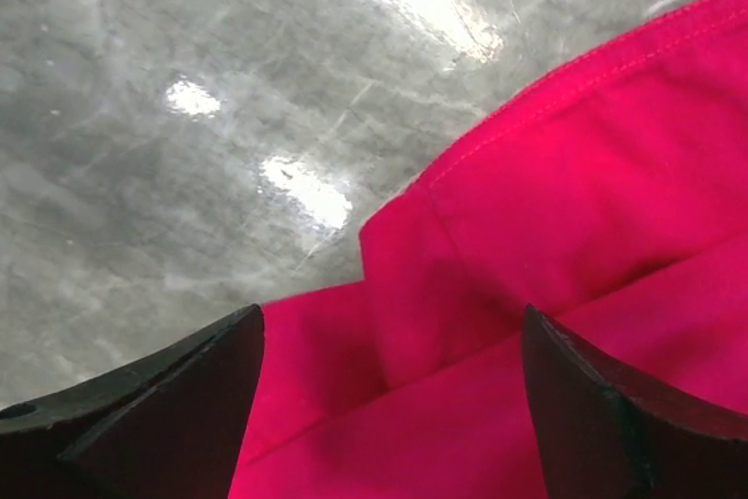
Question: Is the fingertip distance to the cloth at [641, 197] shorter than 5 centimetres? (yes/no)
Answer: No.

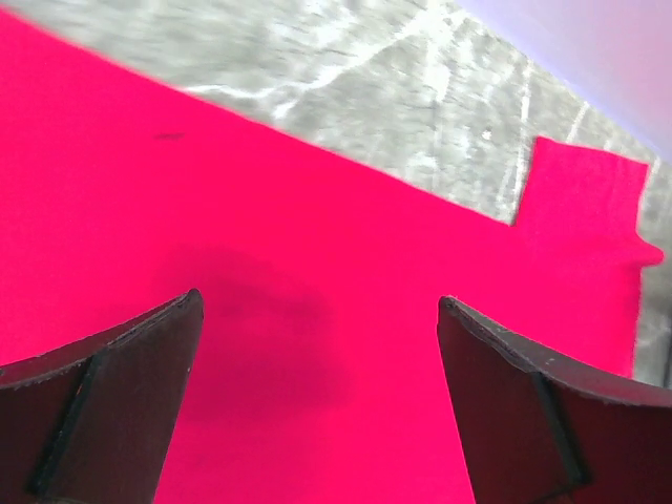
Question: Is the fingertip distance to the cloth at [143, 194] shorter than 9 centimetres? (yes/no)
Answer: No.

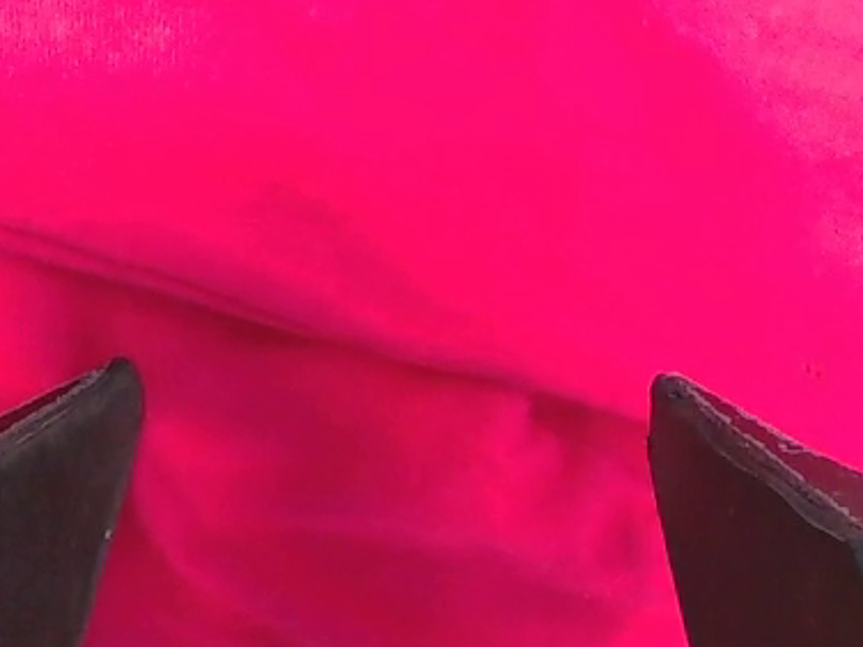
Question: Is the fingertip distance to the red cloth at [281, 65] shorter than 10 centimetres? (yes/no)
Answer: Yes.

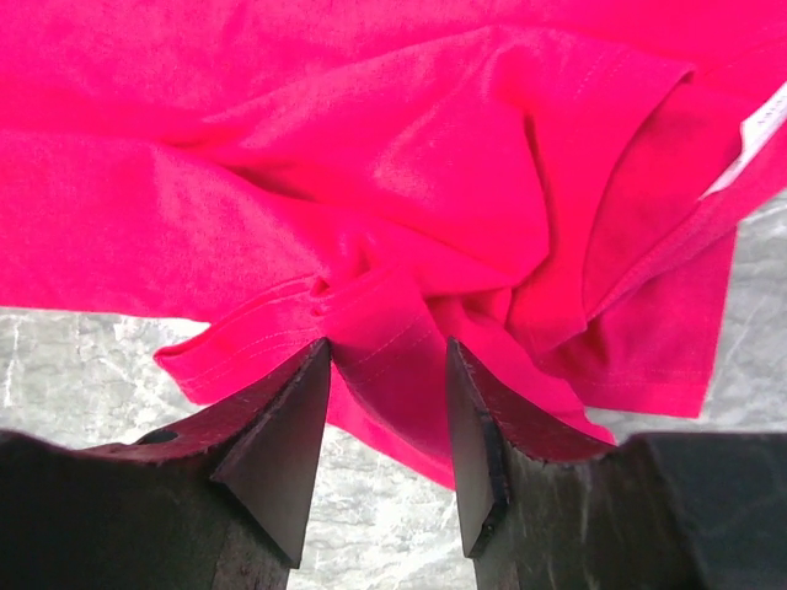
Question: Is the fingertip distance to the label at [769, 117] shorter than 40 centimetres? (yes/no)
Answer: Yes.

